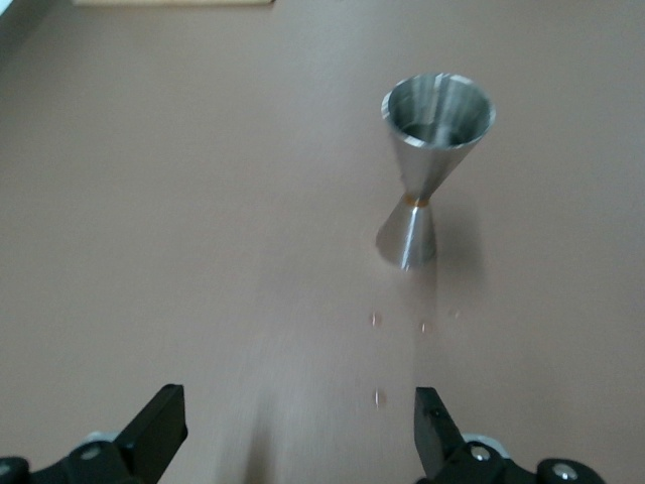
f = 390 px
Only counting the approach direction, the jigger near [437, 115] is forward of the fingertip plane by 0.045 m.
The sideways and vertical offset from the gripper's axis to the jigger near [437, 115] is 0.067 m right and 0.125 m up.
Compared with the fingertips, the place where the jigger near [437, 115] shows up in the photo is higher.
